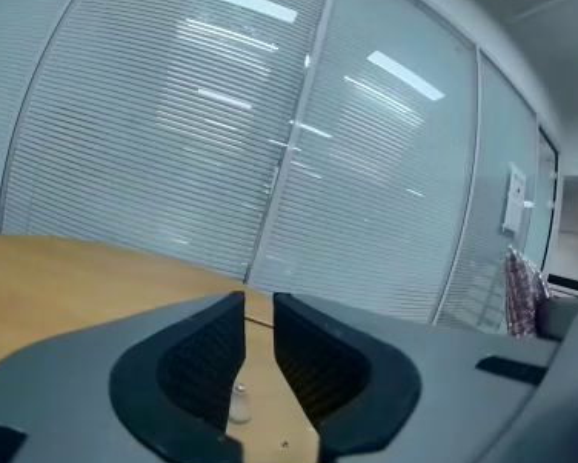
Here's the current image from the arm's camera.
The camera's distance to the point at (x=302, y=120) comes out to 791mm.
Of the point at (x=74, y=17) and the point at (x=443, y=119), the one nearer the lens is the point at (x=74, y=17).
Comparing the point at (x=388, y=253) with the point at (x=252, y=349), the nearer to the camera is the point at (x=252, y=349).
